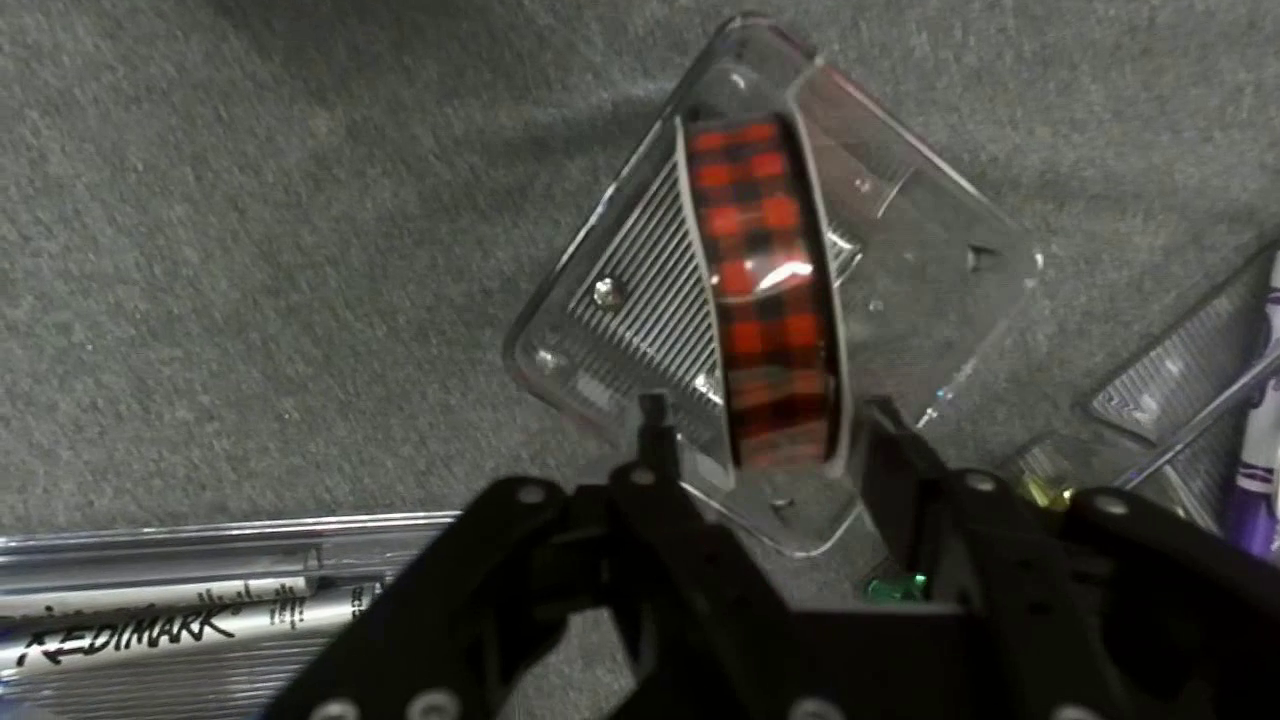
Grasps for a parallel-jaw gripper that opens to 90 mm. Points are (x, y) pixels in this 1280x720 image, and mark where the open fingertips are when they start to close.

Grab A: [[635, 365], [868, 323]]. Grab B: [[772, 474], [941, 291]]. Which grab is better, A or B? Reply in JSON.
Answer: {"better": "A", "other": "slips"}

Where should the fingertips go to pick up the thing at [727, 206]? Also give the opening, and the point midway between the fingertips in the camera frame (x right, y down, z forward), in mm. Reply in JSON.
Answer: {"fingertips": [[643, 315], [844, 284]], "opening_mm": 50, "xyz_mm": [25, -15, 177]}

